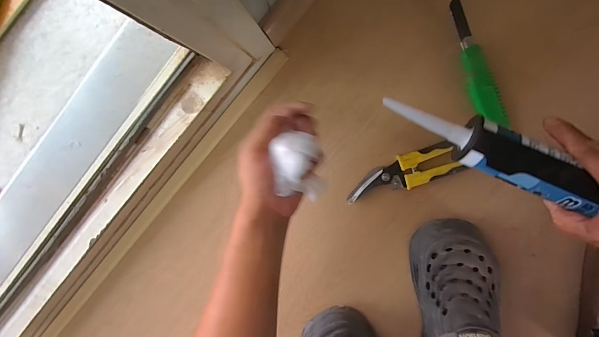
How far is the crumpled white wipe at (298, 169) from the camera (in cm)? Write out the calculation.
Opposite edges: (290, 131), (290, 195)
Physical span ≈ 7.0 cm
Span in pixels = 195 - 131 = 64 px
Focal length ≈ 300 px
Distance = focal length · physical span / span in pixels = 300 · 7.0 / 64 = 32.8 cm
